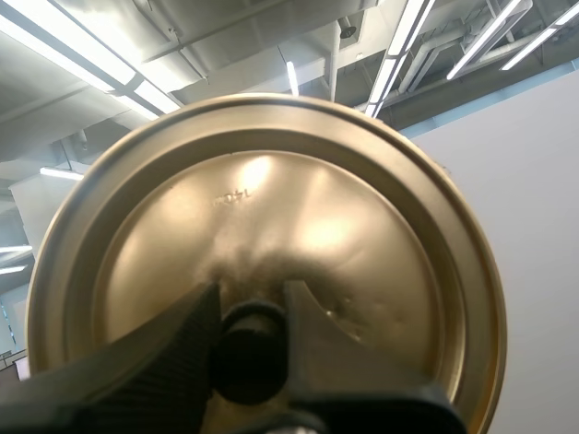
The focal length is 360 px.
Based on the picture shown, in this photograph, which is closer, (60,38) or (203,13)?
(60,38)

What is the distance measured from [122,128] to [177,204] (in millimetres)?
3717

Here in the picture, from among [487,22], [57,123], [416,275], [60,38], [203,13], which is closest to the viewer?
[416,275]

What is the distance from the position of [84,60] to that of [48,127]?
1191 millimetres

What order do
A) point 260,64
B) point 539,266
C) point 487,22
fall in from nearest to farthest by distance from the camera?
point 539,266
point 260,64
point 487,22

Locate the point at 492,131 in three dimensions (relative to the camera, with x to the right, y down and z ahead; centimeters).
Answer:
(29.3, -12.4, 50.8)

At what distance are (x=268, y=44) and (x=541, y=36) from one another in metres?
4.181

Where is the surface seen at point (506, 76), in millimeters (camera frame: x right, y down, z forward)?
(3291, -2142, 5328)

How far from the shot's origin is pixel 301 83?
4755mm

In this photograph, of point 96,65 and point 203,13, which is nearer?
point 96,65

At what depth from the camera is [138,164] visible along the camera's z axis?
0.143 m

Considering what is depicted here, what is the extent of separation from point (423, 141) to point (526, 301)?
0.274 meters

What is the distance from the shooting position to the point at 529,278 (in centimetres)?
50.4

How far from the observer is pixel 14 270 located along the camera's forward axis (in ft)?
18.204

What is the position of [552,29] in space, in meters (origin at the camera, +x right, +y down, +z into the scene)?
(3.380, -2.407, 4.509)

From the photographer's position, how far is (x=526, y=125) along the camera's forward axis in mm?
502

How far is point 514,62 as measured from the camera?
5146 mm

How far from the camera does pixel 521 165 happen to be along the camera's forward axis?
19.83 inches

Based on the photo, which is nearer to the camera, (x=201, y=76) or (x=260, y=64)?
(x=201, y=76)

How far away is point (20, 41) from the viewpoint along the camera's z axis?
153.4cm

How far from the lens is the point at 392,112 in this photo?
5622 millimetres

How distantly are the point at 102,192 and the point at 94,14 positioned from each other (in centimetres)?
215.9

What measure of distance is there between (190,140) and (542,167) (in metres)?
0.538
